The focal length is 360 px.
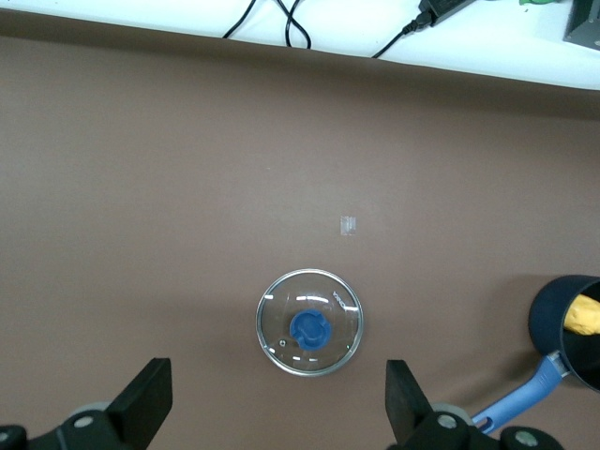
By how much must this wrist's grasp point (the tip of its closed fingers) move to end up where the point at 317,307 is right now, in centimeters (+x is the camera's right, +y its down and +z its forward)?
(3.3, 6.6, 42.8)

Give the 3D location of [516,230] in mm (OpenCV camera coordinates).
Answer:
(354, 2, 600)

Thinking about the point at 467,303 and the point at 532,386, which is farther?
the point at 467,303

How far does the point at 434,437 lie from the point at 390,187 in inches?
20.89

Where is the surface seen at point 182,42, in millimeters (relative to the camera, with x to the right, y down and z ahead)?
(-204, -315, 609)

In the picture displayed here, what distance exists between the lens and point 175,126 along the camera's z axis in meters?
0.602

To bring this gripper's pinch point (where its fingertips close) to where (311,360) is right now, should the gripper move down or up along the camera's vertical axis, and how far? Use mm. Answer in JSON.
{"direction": "down", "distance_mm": 151}

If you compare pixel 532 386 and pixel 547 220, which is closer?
pixel 532 386

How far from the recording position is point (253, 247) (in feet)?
1.953

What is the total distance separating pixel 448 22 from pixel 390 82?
0.493 feet

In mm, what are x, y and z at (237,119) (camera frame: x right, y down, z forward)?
(-109, -182, 603)

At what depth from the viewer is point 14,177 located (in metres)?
0.595

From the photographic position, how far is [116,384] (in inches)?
22.99

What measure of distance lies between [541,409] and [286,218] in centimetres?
52.0

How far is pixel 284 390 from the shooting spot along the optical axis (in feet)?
1.924

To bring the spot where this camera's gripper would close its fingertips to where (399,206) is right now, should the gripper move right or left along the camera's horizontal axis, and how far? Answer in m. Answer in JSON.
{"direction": "right", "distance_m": 0.170}

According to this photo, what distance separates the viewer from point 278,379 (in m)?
0.587

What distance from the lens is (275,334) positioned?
1.936ft

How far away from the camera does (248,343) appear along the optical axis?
0.589 m

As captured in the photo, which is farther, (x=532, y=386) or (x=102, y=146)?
(x=102, y=146)

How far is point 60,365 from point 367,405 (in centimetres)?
50.4

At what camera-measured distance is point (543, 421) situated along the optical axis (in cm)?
58.8

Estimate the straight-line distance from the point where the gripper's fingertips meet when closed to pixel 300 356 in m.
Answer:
0.449

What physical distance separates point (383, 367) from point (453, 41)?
563mm

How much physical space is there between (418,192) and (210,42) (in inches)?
16.96
